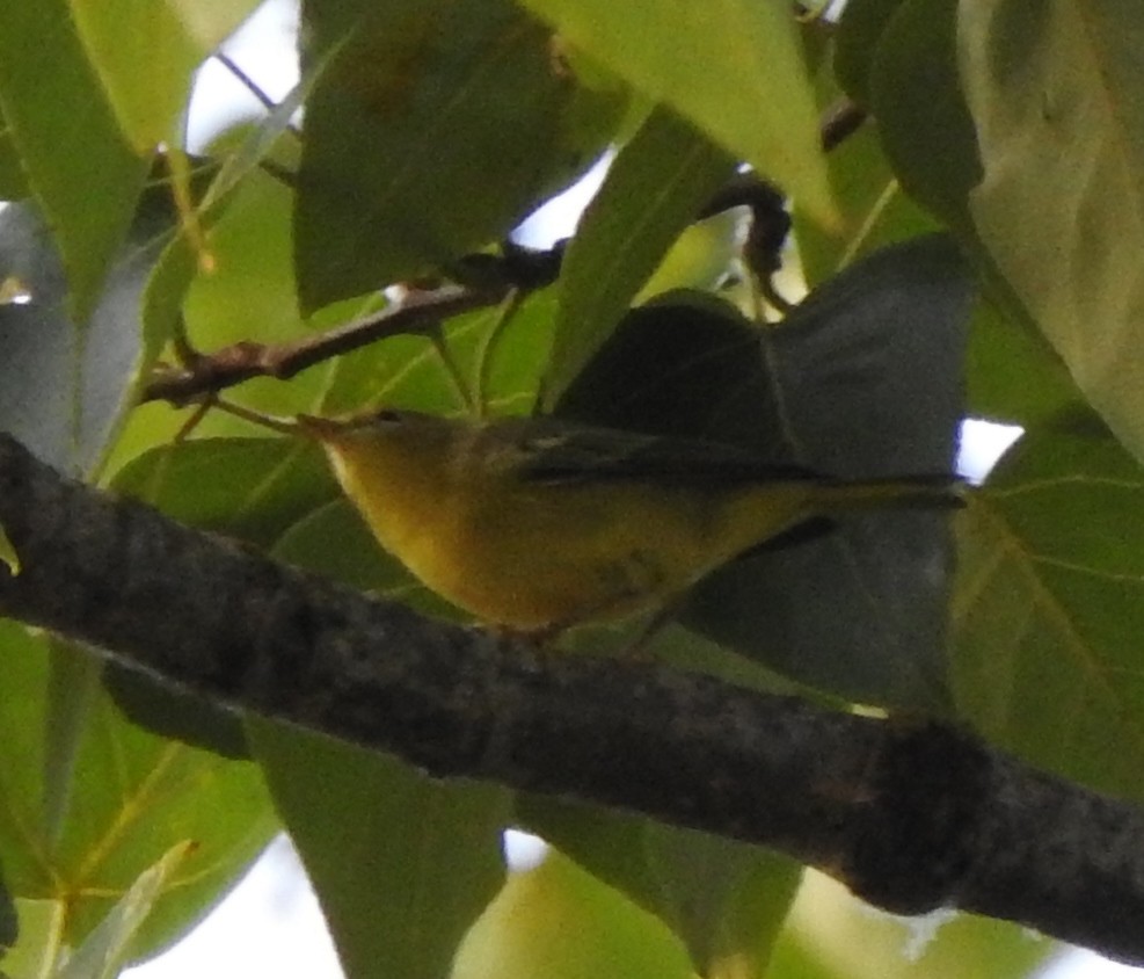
Tell me how far into the scene the small branch at pixel x=471, y=294 sits, measured from the camera. I need it in meters. Roughly is fine.
0.47
What's the distance from my viewpoint to the dark green leaf at pixel x=829, y=423 in meters? Roughly is fine.
0.43
How far is pixel x=364, y=785 from where the picture was taken in meters? Roughly is fine.
0.46
Pick the nearer of pixel x=605, y=111 and pixel x=43, y=609.
pixel x=43, y=609
How far into the scene is pixel x=855, y=584, counting from the camera in meters? Roughly is fine.
0.42
